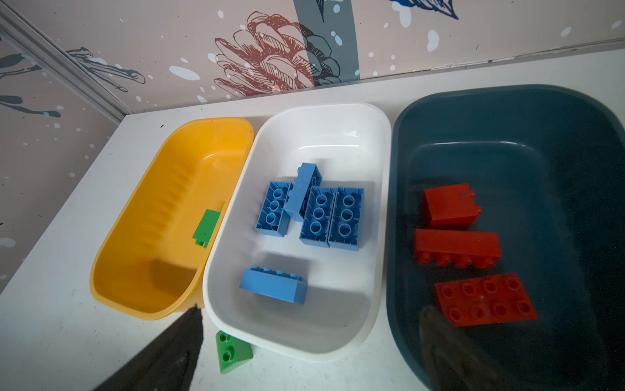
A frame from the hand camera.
Q: If the robot clears objects from right to left in the image, which does it pick first, the red lego at (x=487, y=300) or the blue brick at (x=285, y=287)?
A: The red lego.
Q: Facing the same way as the lens, would the yellow tub at (x=150, y=259) be off to your left or right?
A: Left.
Q: If this photo were printed on thin paper and viewed through the back against a light, would the red lego at (x=487, y=300) appear to the left or right of the blue brick at (x=285, y=287)?
A: Left.
Q: To nudge the green lego at (x=233, y=349) with the gripper, which way should the gripper head, left or right, from the camera's view?
A: Left.
Q: Gripper's trailing side when heading for the green lego at (x=233, y=349), camera view: left or right?
A: Right.
Q: Say the yellow tub at (x=150, y=259) is blown rightward. Does it drift toward the edge or the middle of the image?
A: The middle.
